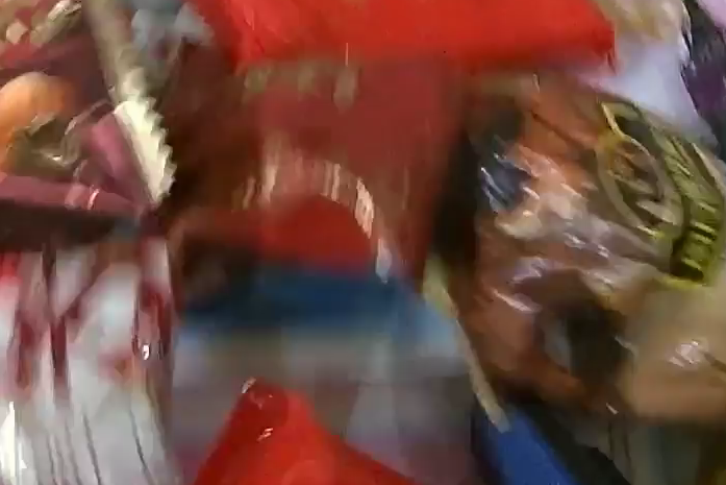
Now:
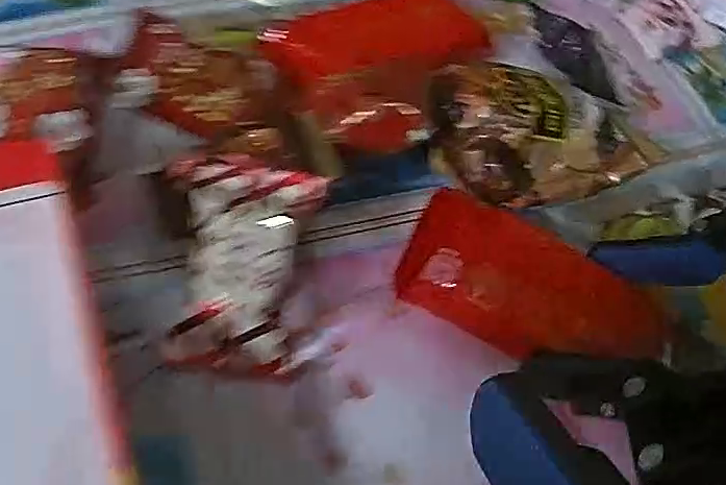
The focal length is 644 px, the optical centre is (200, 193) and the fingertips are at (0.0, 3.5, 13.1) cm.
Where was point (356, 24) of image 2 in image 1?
out of view
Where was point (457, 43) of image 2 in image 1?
[550, 37]
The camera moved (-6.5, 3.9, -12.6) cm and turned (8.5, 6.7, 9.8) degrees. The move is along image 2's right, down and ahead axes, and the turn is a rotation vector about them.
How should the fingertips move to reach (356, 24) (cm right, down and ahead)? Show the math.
Match in image 1: out of view, so can't triangulate
Estimated depth ≈ 30.8 cm
Right of the camera ≈ 7.8 cm
Down from the camera ≈ -8.4 cm
Offset = (right, down, depth) - fingertips = (7.8, -8.4, 30.8) - (0.0, 3.5, 13.1) = (7.8, -11.9, 17.7) cm
Would closing now pinch that exact spot? no
